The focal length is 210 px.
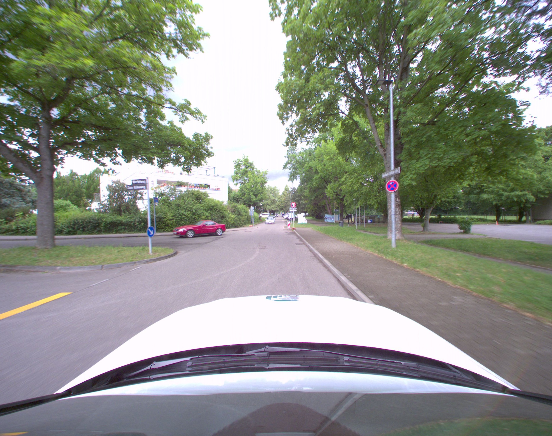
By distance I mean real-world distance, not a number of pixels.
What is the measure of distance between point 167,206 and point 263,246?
41.2ft

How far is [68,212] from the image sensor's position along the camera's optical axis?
2890 cm

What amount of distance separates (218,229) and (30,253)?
400 inches

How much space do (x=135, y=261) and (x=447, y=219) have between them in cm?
5123

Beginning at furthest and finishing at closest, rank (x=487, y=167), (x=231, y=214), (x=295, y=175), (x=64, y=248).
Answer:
(x=295, y=175)
(x=231, y=214)
(x=487, y=167)
(x=64, y=248)

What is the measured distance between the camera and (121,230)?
661 inches

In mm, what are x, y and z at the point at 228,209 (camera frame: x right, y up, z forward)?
(-6709, 949, 26870)

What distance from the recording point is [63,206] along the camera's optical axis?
2880 centimetres

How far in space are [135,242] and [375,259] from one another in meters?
13.8

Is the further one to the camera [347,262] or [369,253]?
[369,253]

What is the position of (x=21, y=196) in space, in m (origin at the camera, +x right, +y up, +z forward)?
(-22.75, 1.79, 18.17)

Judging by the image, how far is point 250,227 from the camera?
28500mm

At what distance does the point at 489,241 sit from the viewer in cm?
1354

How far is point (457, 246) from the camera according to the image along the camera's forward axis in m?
12.4

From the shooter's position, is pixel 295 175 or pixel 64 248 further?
pixel 295 175

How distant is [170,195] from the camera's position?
20.9 meters

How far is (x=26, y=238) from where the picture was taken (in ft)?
45.6

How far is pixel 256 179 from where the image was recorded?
46.1 meters

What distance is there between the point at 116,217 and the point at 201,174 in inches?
874

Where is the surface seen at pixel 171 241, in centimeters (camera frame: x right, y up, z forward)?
(-691, -157, 1316)

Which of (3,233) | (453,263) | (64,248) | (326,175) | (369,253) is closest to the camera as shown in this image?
(453,263)

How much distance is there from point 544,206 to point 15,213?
5954cm

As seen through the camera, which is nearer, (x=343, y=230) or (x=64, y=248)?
(x=64, y=248)
